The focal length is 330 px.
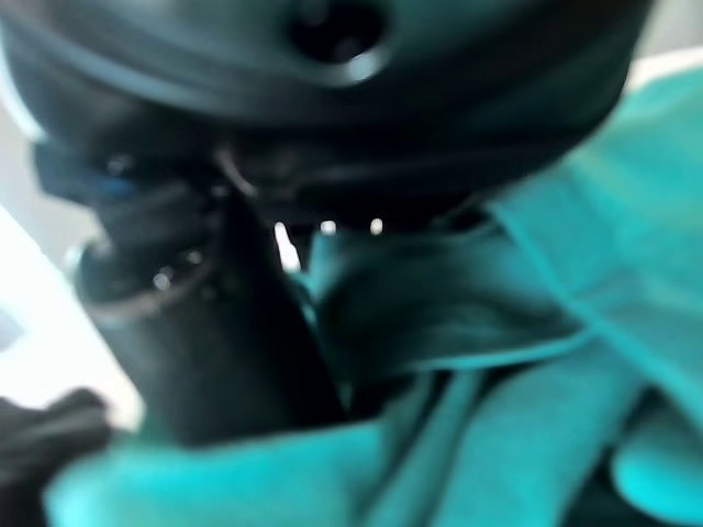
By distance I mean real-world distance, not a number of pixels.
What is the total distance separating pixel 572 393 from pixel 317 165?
6.6 centimetres

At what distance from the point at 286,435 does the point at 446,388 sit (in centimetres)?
3.3

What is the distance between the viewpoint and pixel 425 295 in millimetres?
76

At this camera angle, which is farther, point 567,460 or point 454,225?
point 454,225

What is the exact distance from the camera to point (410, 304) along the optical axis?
7.6 centimetres

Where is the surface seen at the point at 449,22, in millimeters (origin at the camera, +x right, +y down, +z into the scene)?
(11, -28, 37)

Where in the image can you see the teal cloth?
(528, 440)

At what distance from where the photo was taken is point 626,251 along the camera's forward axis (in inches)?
3.53

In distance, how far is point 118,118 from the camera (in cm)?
4.3

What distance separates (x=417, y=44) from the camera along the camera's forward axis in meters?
0.04

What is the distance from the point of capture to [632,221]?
104 millimetres

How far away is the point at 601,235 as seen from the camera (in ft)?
0.30

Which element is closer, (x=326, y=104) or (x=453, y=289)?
(x=326, y=104)

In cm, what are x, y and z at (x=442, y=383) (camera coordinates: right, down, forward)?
(1.9, 2.3, 6.9)

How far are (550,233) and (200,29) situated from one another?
0.08 meters

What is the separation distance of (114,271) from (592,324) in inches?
3.43

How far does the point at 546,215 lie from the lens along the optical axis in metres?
0.08
